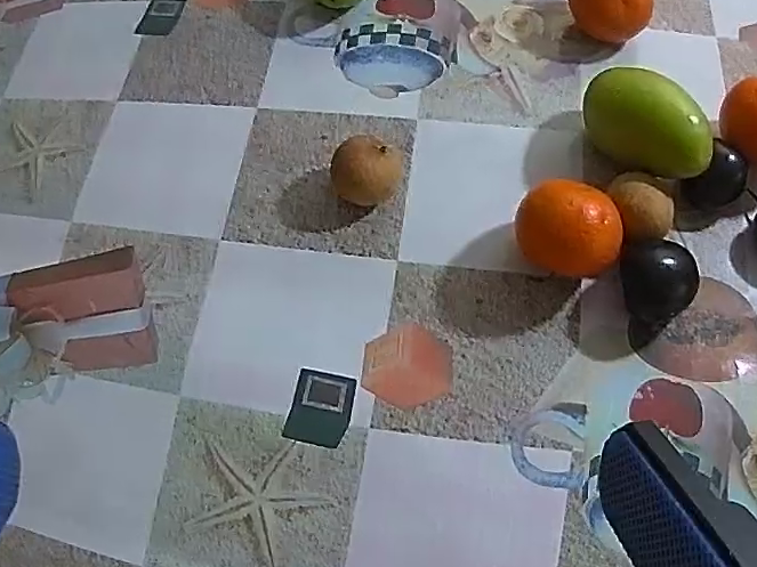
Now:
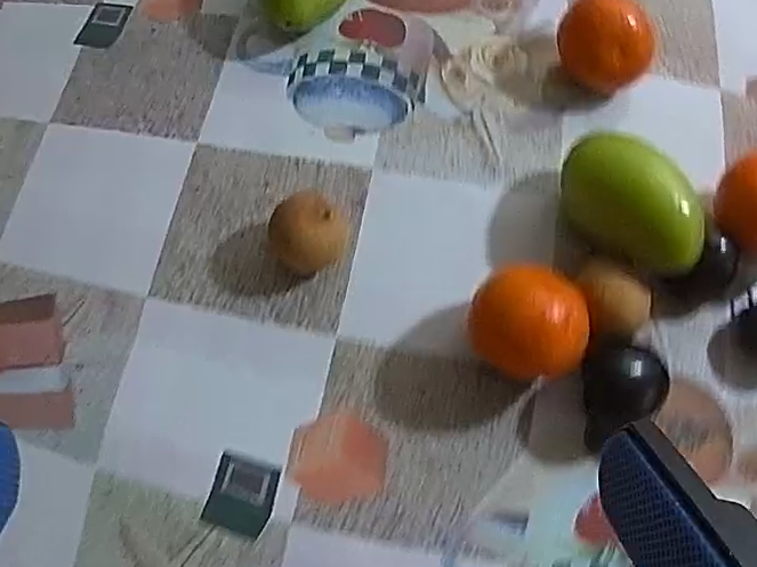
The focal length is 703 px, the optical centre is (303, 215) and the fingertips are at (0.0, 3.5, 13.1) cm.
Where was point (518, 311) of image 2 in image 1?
[558, 212]
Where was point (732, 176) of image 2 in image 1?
[733, 97]
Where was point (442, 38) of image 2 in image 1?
[467, 9]
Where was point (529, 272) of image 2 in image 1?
[564, 183]
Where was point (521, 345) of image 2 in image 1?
[564, 240]
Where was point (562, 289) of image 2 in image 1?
[595, 195]
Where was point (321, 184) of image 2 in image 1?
[373, 132]
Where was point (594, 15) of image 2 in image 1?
out of view
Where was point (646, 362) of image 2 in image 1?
[677, 255]
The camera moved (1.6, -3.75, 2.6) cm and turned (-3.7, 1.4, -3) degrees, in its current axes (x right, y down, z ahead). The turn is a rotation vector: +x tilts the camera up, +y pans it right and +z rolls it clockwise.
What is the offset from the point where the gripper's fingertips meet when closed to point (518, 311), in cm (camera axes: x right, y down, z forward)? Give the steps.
In image 1: (558, 212)
Lens distortion: small
Without the rotation = (558, 212) rotated by (3.7, -1.4, 3) degrees = (540, 180)
Shift in y = 180 − 311 = -131 px
Pixels from centre = 180 − 215 = -35 px
Depth = (focal length × move down − pixels from centre × move ahead) / shift = (703 × (-3.75) − (-35) × 2.6) / (-131) = (-2636.25 − (-91)) / (-131) = -2545.25 / (-131) = 19.4 cm
Right of the camera ≈ 6.2 cm
Down from the camera ≈ 2.8 cm
From the fingertips = (right, down, depth) − fingertips = (6.2, 2.8, 19.4) − (0.0, 3.5, 13.1) = (6.2, -0.7, 6.3) cm
Between the fingers? no
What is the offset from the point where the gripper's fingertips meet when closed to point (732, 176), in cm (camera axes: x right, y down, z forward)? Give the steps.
In image 1: (733, 97)
Lens distortion: too large to triangulate
Estimated depth ≈ 20.3 cm
Right of the camera ≈ 14.3 cm
Down from the camera ≈ -1.3 cm
From the fingertips = (right, down, depth) − fingertips = (14.3, -1.3, 20.3) − (0.0, 3.5, 13.1) = (14.3, -4.8, 7.2) cm
Between the fingers? no
